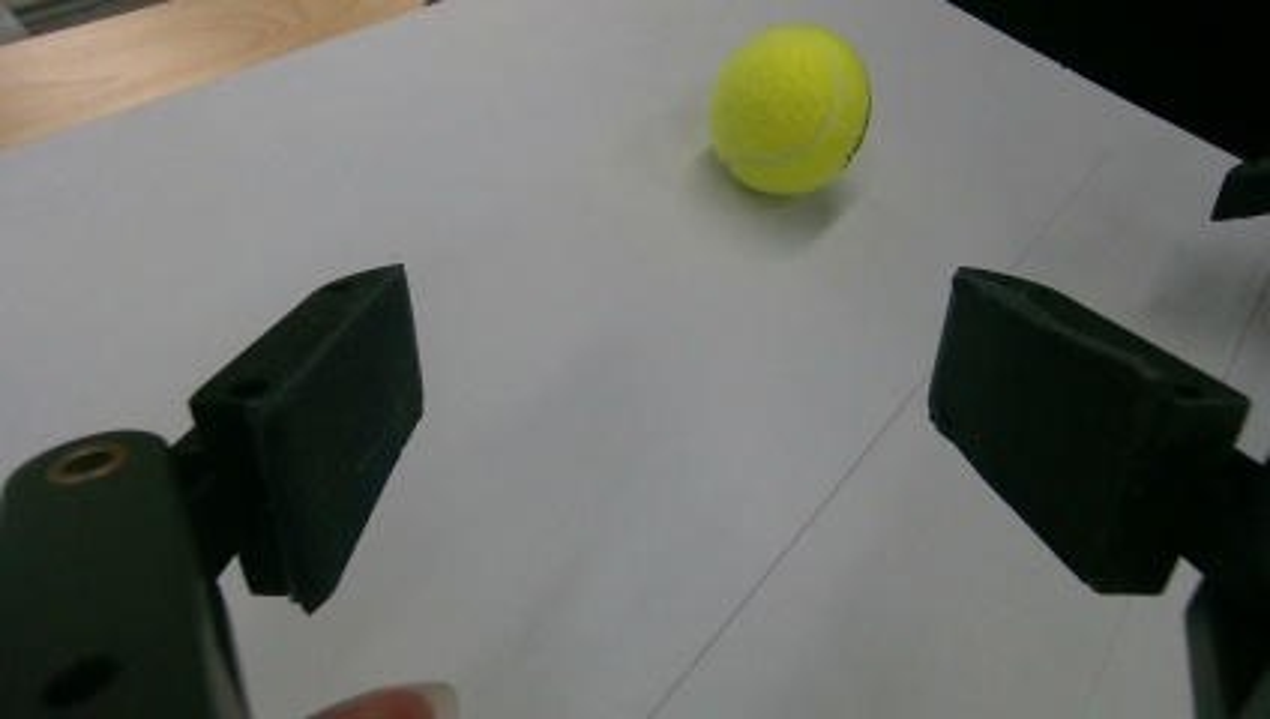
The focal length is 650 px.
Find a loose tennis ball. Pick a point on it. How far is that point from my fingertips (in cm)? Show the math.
Where the fingertips would meet: at (663, 331), depth ≈ 10.8 cm
Loose tennis ball: at (792, 106), depth ≈ 24.5 cm
Forward = object depth - fingertip depth = 24.5 - 10.8 = 13.7 cm
Right of the fingertips ≈ 5.5 cm
Down from the fingertips ≈ -9.1 cm
Straight-line distance = √(forward² + right² + down²) = √(13.7² + 5.5² + (-9.1)²) = 17.3 cm
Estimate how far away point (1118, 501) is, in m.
0.071
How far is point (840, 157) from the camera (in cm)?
25.9
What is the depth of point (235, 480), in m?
0.069
